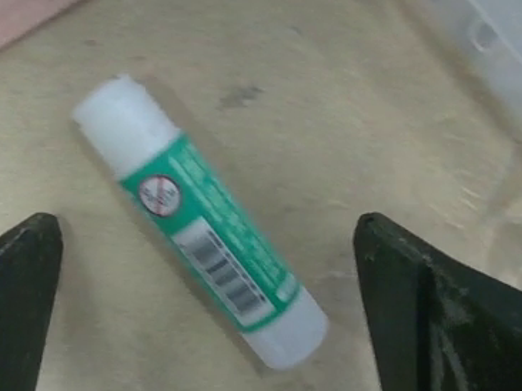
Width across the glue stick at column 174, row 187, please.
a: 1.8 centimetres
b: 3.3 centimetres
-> a
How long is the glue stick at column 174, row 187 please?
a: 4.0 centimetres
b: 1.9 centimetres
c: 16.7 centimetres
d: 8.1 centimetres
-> d
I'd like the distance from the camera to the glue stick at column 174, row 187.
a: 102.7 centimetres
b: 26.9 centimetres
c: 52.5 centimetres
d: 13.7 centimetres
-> d
